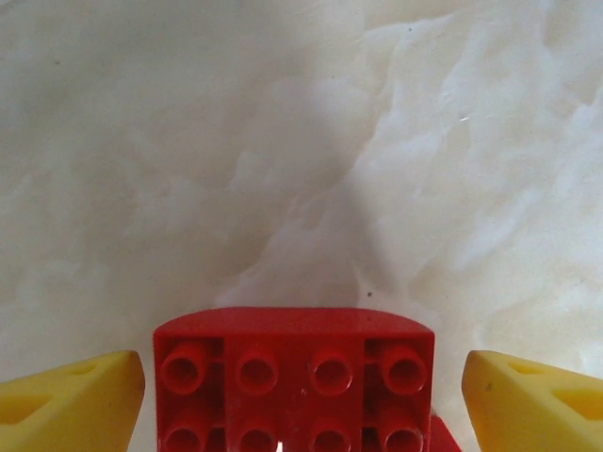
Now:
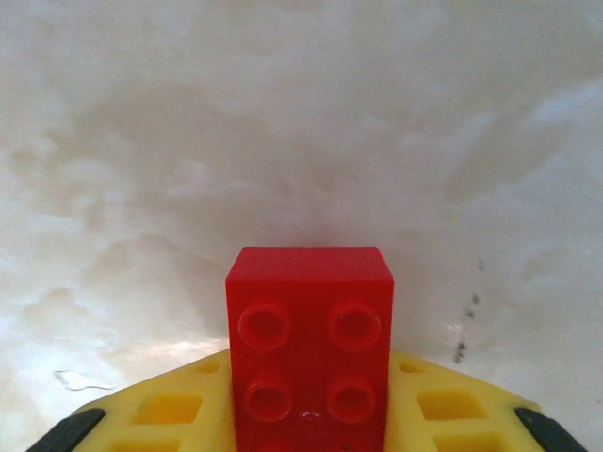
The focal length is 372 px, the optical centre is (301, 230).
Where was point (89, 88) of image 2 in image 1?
out of view
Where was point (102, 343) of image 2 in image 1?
out of view
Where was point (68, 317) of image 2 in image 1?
out of view
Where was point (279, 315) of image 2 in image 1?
moved
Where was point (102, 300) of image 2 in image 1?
out of view
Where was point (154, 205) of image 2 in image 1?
out of view
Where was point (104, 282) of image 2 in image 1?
out of view
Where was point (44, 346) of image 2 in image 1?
out of view
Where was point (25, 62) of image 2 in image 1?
out of view
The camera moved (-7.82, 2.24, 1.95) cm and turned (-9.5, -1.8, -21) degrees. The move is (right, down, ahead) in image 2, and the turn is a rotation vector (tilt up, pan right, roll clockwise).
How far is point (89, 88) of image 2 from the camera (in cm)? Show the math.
Same point in image 1: out of view, so can't triangulate
Depth: about 9.2 cm
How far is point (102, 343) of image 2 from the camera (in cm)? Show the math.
Same point in image 1: out of view, so can't triangulate
Depth: about 11.0 cm
